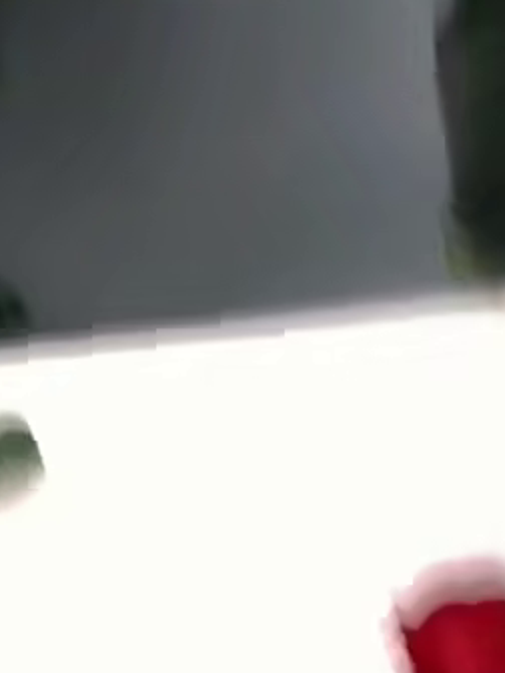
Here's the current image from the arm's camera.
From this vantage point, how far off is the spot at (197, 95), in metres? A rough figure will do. Roughly 1.64 m
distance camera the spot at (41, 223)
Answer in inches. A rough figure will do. Roughly 70 in
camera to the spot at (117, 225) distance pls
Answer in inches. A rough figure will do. Roughly 65 in
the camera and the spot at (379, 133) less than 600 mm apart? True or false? False
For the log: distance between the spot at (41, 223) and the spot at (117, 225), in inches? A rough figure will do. Roughly 8 in
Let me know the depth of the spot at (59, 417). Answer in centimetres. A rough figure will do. Roughly 61 cm
